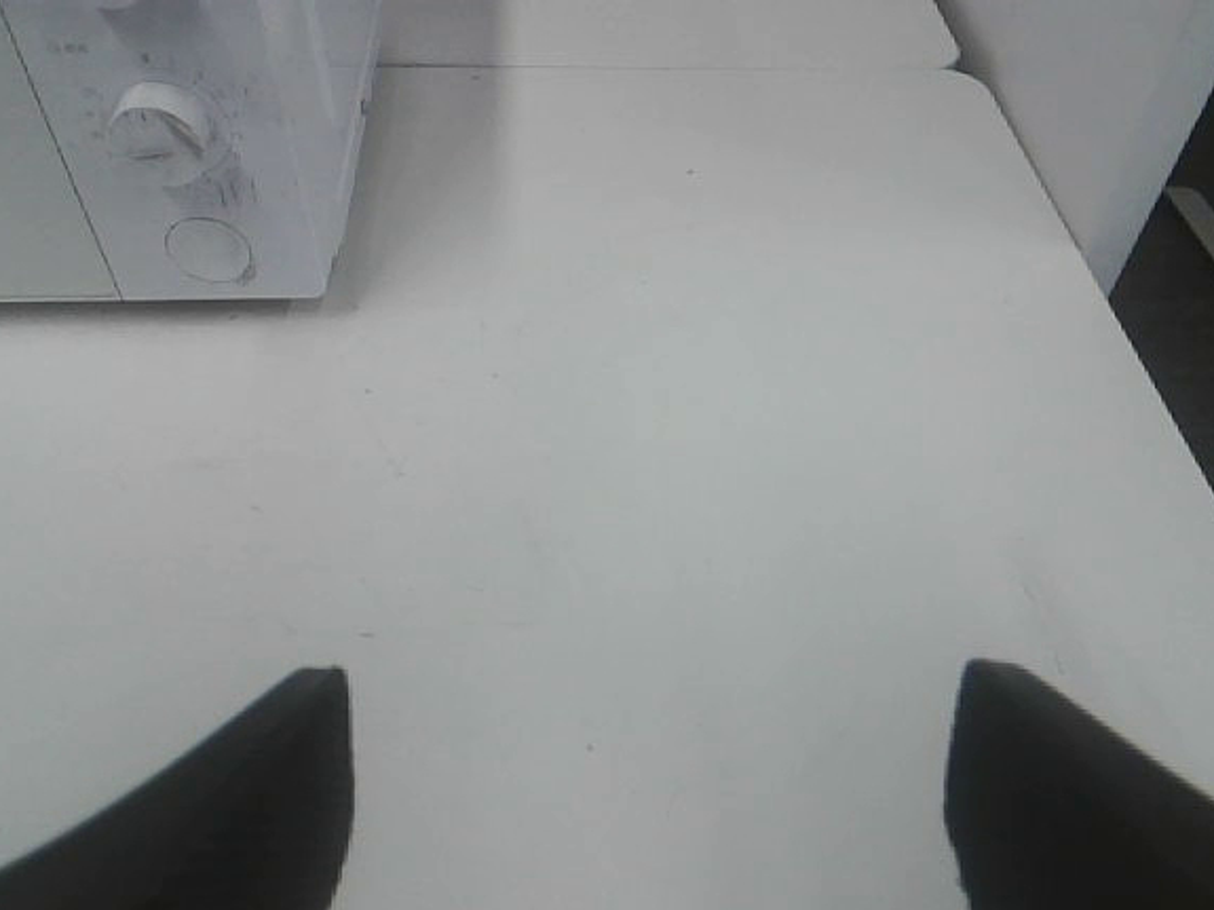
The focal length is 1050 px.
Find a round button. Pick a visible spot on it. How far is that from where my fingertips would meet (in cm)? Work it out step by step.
Where the fingertips would meet: pixel (654, 740), depth ≈ 12.0 cm
Round button: pixel (210, 248), depth ≈ 47.5 cm
Ahead = object depth - fingertip depth = 47.5 - 12.0 = 35.5 cm
Right of the fingertips ≈ -19.8 cm
Down from the fingertips ≈ -12.9 cm
Total distance = √(ahead² + right² + down²) = √(35.5² + (-19.8)² + (-12.9)²) = 42.6 cm
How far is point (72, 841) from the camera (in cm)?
8.1
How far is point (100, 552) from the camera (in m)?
0.427
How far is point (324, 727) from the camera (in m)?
0.107
